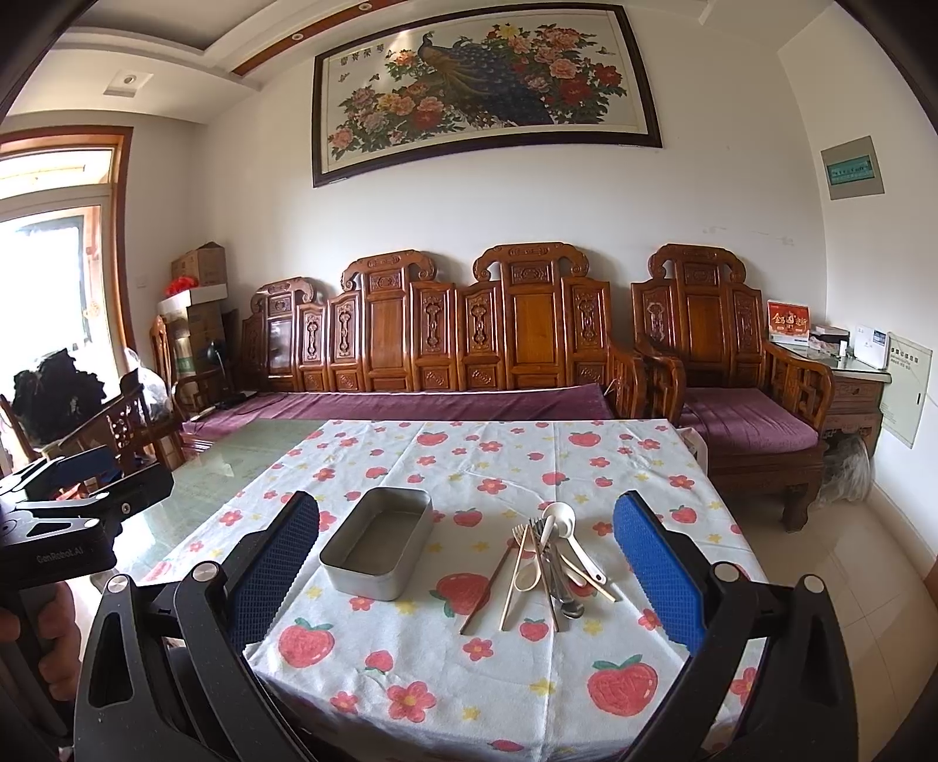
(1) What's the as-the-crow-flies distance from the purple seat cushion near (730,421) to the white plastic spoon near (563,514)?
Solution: 86 cm
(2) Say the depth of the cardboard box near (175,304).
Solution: 161 cm
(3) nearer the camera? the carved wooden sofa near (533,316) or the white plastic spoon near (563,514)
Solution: The white plastic spoon
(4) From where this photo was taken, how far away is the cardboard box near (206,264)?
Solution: 177 cm
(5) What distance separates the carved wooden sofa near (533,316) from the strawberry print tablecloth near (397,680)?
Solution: 146 cm
